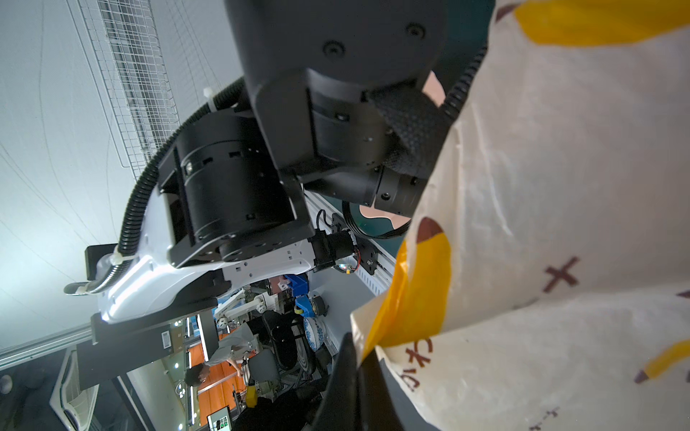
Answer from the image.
> How far into the scene is the spot at (147, 225), counting from the camera in cm?
17.0cm
> Has the spot at (165, 184) got more than 9cm of space between it and the camera? True or false?
true
> checking depth order, the spot at (89, 143) or the spot at (205, 162) nearer the camera?
the spot at (205, 162)
> What's nearer the camera in this picture, the spot at (69, 226) or the spot at (303, 230)?
the spot at (303, 230)
> Say whether the spot at (378, 256) is located less than 33cm from the camera that shot this. True or false?
false
> Based on this photo, what's the distance between the spot at (303, 230) and the spot at (378, 256) in cm?
41.8cm
